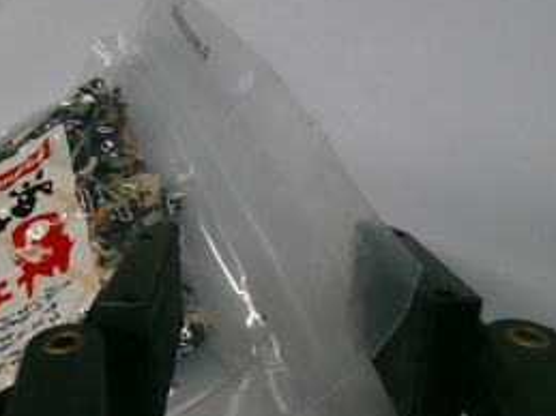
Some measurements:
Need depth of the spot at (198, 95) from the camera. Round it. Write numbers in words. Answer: Nineteen centimetres.
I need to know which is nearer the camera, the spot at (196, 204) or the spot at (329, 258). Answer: The spot at (329, 258).
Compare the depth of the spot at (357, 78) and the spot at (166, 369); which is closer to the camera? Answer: The spot at (166, 369).
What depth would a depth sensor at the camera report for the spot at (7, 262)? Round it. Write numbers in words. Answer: Fourteen centimetres.
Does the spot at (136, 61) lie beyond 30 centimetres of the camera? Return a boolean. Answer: False
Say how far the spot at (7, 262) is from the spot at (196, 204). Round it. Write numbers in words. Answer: Seven centimetres.
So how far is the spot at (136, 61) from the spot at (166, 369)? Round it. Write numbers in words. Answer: Seventeen centimetres.
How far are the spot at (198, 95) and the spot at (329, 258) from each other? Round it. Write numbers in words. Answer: Eleven centimetres.
